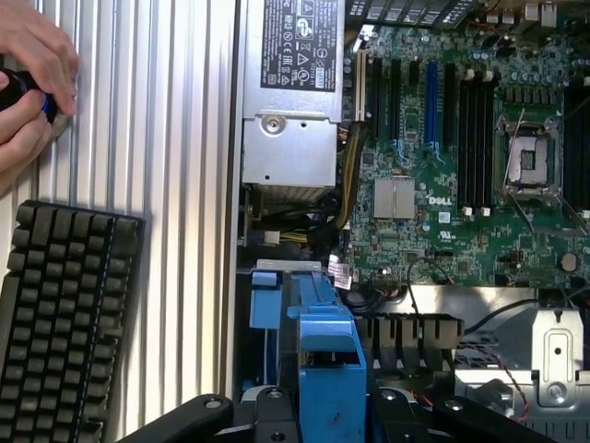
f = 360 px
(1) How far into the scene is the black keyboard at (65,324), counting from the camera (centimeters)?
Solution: About 35.2 cm.
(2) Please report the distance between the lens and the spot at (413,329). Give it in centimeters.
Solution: About 31.4 cm.
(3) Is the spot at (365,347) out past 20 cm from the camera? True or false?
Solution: True.
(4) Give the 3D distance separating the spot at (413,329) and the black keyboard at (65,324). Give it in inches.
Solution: About 13.0 in.
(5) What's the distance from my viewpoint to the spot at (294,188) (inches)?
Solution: About 10.1 in.
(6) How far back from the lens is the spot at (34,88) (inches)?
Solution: About 13.8 in.
